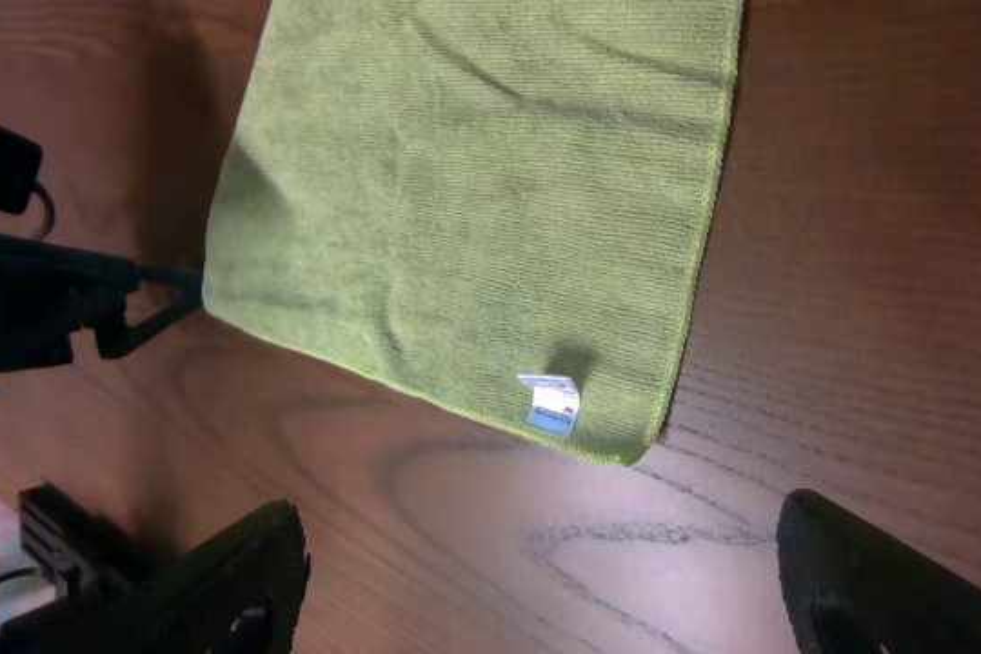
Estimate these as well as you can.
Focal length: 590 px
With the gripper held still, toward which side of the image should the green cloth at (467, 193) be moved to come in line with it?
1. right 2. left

1

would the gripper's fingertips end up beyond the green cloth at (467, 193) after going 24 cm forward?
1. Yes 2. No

1

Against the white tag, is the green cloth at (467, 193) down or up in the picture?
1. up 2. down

1

